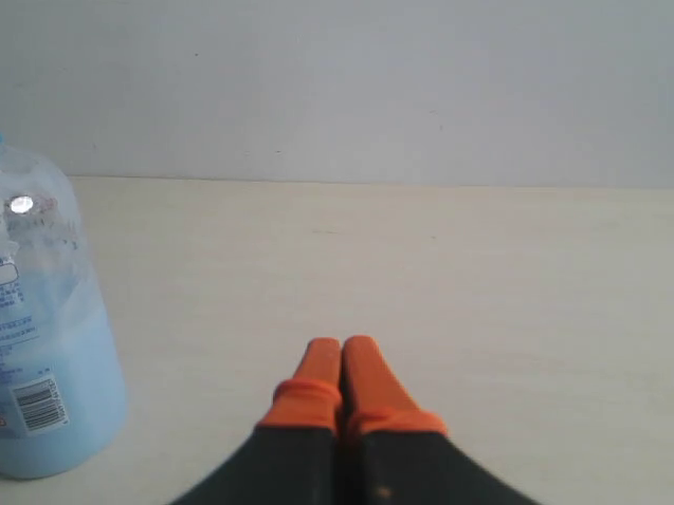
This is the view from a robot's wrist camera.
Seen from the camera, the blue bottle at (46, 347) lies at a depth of 278 mm.
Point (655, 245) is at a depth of 565 mm.
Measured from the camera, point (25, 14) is 607 mm away.
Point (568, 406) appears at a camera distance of 373 mm.
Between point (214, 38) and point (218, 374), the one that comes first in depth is point (218, 374).
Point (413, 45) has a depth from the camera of 598 mm.
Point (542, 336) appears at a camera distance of 435 mm.
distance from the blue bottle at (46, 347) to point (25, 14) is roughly 513 mm
